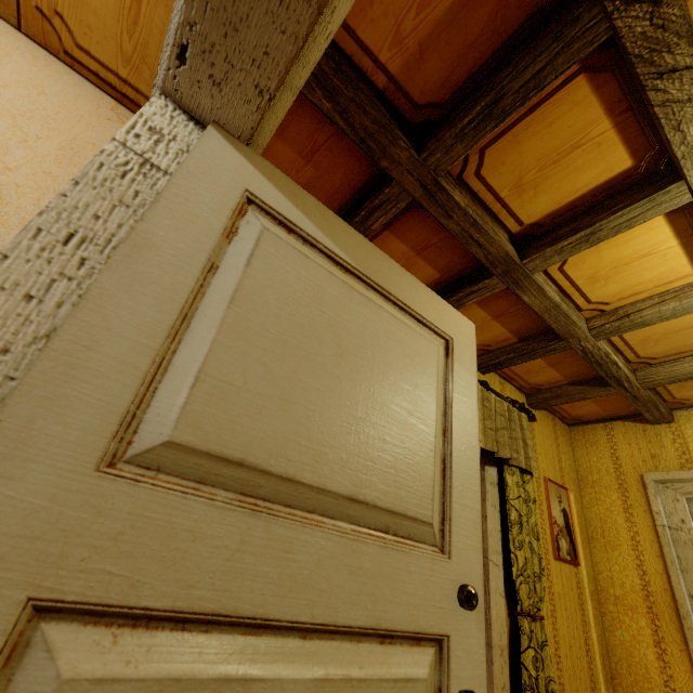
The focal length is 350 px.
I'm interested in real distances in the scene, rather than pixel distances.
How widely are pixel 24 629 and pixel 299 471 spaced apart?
1.39 ft

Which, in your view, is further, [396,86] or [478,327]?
[478,327]

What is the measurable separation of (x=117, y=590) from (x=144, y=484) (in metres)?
0.14

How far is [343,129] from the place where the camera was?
1.50 metres

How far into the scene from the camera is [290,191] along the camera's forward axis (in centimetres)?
97

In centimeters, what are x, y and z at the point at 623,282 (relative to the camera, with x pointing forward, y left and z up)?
(208, -166, 39)

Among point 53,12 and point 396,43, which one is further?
point 53,12

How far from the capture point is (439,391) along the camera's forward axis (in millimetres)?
1108

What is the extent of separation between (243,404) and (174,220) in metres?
0.41

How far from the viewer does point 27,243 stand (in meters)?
0.57

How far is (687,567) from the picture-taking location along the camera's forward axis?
2.69m

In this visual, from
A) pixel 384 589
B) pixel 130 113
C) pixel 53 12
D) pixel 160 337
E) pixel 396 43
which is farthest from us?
pixel 130 113

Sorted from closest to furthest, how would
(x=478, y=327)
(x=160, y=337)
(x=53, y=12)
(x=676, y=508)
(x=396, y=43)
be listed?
(x=160, y=337) → (x=396, y=43) → (x=53, y=12) → (x=478, y=327) → (x=676, y=508)

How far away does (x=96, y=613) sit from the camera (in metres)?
0.47

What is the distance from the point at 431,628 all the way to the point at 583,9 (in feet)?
5.94

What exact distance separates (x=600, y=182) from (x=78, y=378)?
210 cm

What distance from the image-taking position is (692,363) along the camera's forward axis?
2.52 meters

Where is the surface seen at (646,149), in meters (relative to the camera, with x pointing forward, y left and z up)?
(1.48, -1.28, 0.84)

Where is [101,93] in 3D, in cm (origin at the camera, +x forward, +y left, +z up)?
(165, 117, 120)

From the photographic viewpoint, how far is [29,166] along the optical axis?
1358 mm

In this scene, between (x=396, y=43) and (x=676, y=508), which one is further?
(x=676, y=508)

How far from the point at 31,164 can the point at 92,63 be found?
1.96 feet

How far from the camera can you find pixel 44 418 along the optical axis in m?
0.49
